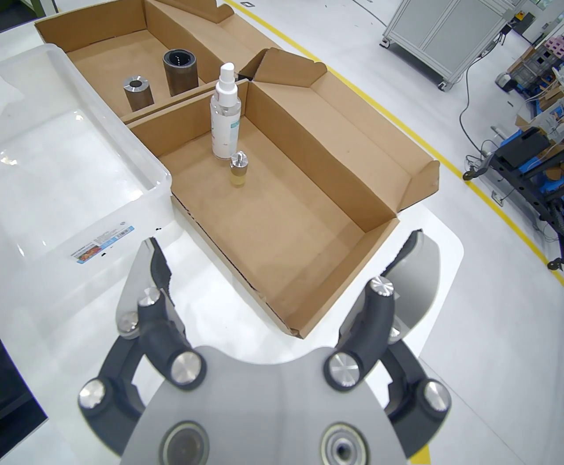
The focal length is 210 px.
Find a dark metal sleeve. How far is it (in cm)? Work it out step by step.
Pixel: (180, 71)
Edge pixels: (166, 74), (197, 67)
Size in pixels = sqrt((197 - 166)**2 + (74 - 67)**2) = 32 px
Actual size ~ 5.1 cm
Depth = focal length * actual size / size in pixels = 210 * 5.1 / 32 = 33.5 cm
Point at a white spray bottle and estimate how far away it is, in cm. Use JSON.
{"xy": [224, 119], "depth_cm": 28.2}
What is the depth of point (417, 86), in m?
2.142
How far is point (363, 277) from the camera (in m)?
0.338
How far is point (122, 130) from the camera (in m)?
0.230
